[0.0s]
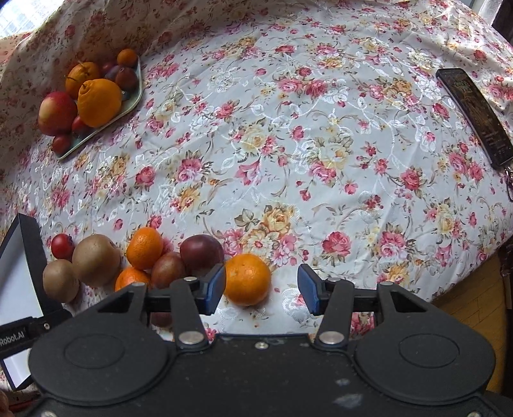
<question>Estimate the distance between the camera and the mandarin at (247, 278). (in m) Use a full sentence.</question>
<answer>The mandarin at (247, 278) lies at roughly 0.173 meters from the camera.</answer>
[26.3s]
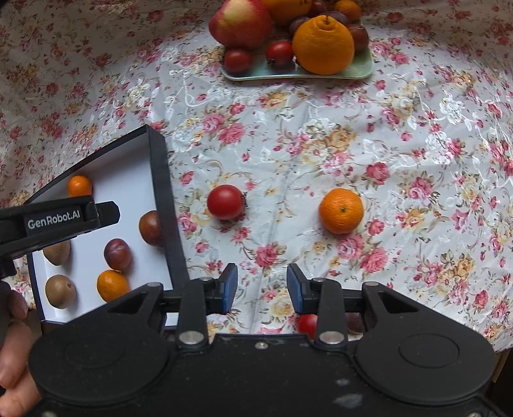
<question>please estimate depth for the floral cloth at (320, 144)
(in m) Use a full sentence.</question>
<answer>The floral cloth at (320, 144) appears at a camera distance of 0.230 meters.</answer>
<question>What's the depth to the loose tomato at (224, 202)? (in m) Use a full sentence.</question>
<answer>The loose tomato at (224, 202) appears at a camera distance of 0.214 meters.</answer>
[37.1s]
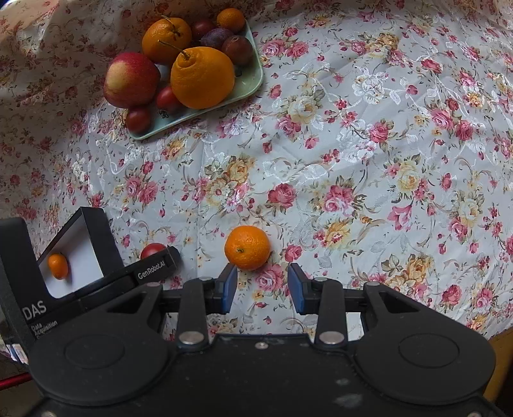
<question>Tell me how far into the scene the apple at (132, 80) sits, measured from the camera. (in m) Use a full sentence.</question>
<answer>In camera coordinates, the apple at (132, 80) has a depth of 0.209 meters.</answer>
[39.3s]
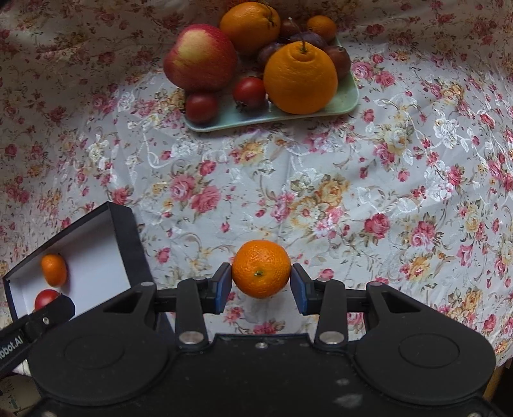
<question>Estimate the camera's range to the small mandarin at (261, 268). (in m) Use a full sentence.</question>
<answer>The small mandarin at (261, 268) is at a depth of 0.129 meters.</answer>
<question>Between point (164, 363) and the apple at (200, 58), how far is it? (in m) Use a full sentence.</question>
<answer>The vector from the apple at (200, 58) to point (164, 363) has a length of 0.218 meters.</answer>
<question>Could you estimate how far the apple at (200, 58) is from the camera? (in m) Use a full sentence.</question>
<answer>From where the picture was taken, the apple at (200, 58) is about 0.176 meters away.</answer>
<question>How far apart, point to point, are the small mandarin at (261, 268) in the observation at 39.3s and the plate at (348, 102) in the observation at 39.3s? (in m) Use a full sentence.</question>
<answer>As the crow flies, the small mandarin at (261, 268) in the observation at 39.3s to the plate at (348, 102) in the observation at 39.3s is 0.185 meters.</answer>
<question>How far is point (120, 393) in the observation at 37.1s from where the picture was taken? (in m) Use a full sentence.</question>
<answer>The range from the camera to point (120, 393) in the observation at 37.1s is 0.032 meters.</answer>
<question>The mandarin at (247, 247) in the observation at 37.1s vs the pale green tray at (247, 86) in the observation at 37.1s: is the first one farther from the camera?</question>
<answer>no</answer>
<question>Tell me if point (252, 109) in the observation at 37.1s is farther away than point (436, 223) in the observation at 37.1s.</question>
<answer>yes</answer>
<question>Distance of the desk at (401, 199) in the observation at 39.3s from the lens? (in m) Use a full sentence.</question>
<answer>Along the camera's viewing axis, the desk at (401, 199) in the observation at 39.3s is 0.196 meters out.</answer>
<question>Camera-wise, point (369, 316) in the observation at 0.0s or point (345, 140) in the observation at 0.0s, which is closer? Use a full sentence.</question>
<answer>Of point (345, 140) in the observation at 0.0s and point (369, 316) in the observation at 0.0s, the one nearer the lens is point (369, 316) in the observation at 0.0s.</answer>
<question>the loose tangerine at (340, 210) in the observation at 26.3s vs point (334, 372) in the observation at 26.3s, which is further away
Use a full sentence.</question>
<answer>Of the loose tangerine at (340, 210) in the observation at 26.3s and point (334, 372) in the observation at 26.3s, the one with the larger depth is the loose tangerine at (340, 210) in the observation at 26.3s.</answer>
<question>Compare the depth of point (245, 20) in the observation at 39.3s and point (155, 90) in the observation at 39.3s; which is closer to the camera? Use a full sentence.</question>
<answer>Of point (245, 20) in the observation at 39.3s and point (155, 90) in the observation at 39.3s, the lower depth value goes to point (245, 20) in the observation at 39.3s.</answer>
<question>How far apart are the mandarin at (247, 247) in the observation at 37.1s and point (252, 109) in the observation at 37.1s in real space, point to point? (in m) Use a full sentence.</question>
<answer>A straight line from the mandarin at (247, 247) in the observation at 37.1s to point (252, 109) in the observation at 37.1s would be 0.141 meters long.</answer>
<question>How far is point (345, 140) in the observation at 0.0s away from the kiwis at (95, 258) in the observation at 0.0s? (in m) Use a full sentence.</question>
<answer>A straight line from point (345, 140) in the observation at 0.0s to the kiwis at (95, 258) in the observation at 0.0s would be 0.275 meters long.</answer>
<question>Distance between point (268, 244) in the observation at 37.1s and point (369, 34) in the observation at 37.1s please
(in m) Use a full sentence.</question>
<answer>The distance separating point (268, 244) in the observation at 37.1s and point (369, 34) in the observation at 37.1s is roughly 0.273 meters.</answer>
